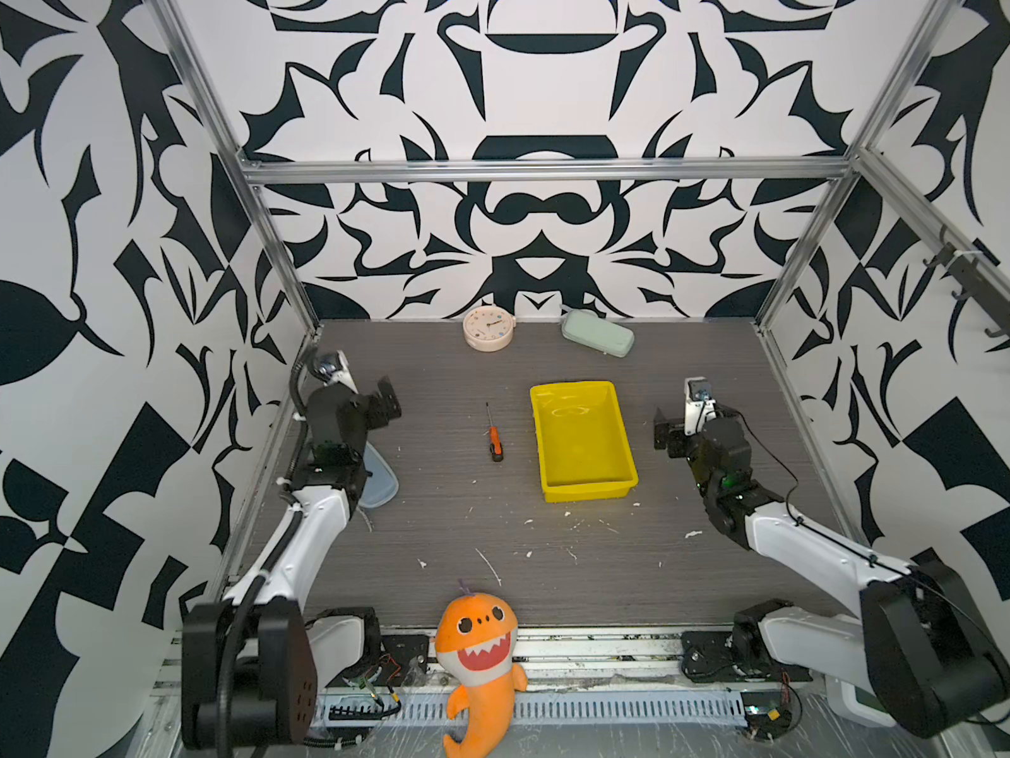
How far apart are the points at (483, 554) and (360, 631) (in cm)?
26.0
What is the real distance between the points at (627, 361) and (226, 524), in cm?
91.7
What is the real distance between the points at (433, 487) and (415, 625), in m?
0.244
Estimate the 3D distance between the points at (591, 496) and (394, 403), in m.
0.411
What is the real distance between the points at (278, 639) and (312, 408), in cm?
29.3
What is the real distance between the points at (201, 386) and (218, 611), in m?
0.561
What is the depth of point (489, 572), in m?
0.844
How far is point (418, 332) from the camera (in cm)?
122.7
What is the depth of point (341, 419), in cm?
62.3
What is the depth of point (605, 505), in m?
0.919
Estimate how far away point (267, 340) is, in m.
1.091
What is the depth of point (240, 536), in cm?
93.4
